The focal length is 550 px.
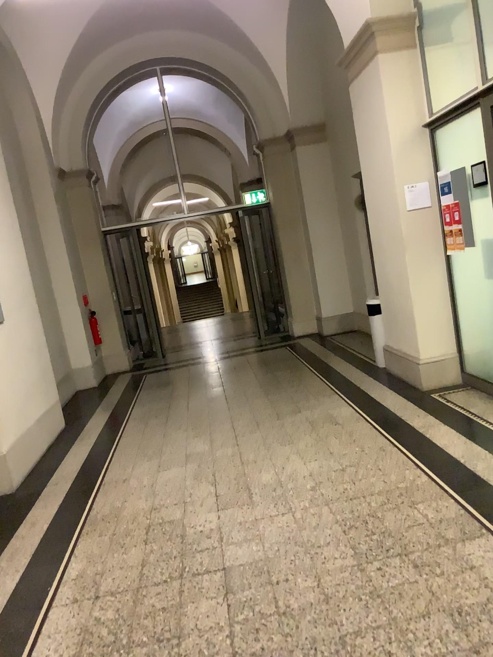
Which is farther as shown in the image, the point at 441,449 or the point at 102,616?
the point at 441,449

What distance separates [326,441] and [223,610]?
5.99 ft

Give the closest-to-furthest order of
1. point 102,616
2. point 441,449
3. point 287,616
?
point 287,616, point 102,616, point 441,449

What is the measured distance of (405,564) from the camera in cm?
232

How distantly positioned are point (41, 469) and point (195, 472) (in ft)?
4.51

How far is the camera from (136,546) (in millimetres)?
2887

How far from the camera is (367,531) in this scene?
263 cm

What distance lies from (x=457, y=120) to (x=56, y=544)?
152 inches

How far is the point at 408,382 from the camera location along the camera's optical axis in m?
4.95

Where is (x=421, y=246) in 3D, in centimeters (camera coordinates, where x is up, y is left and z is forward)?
(63, -147, 457)

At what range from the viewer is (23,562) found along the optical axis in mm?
2918

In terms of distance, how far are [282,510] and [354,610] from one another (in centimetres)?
92

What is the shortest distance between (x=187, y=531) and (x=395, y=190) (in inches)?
125

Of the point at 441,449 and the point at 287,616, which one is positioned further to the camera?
the point at 441,449

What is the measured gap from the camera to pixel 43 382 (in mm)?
4984

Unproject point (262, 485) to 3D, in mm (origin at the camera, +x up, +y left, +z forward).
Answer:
(-1006, -102, 3355)

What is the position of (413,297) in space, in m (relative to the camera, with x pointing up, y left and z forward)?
(0.20, -1.44, 4.68)

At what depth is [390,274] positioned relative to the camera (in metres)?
4.89

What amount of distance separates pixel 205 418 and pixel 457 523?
275 centimetres

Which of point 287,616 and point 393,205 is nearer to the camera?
point 287,616

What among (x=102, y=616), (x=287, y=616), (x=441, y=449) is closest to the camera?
(x=287, y=616)

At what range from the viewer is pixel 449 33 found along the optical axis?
4.28m

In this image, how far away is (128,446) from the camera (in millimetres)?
4508
